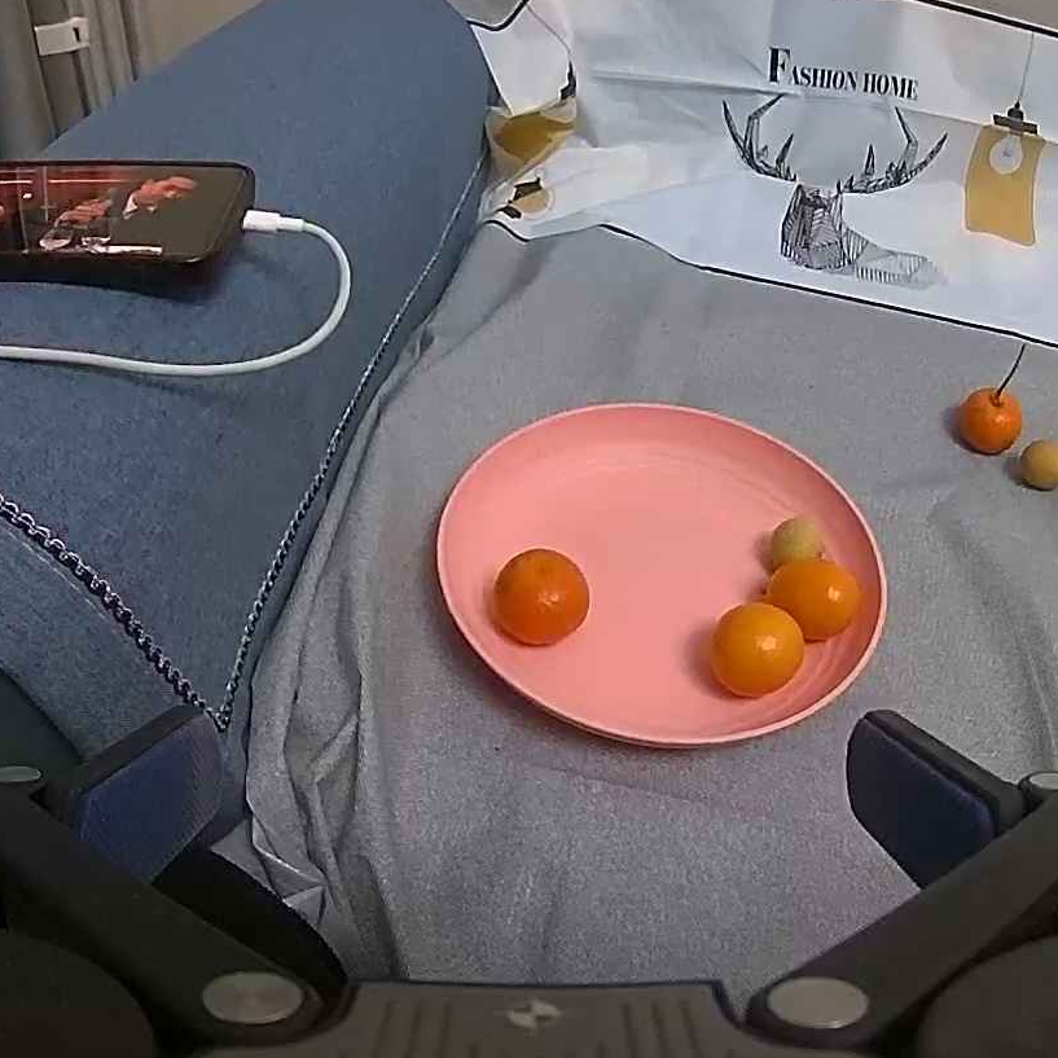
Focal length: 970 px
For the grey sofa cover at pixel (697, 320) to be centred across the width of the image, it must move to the left.
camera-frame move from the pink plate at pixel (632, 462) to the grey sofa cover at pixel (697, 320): 5.3 cm right, 9.3 cm up and 11.1 cm forward
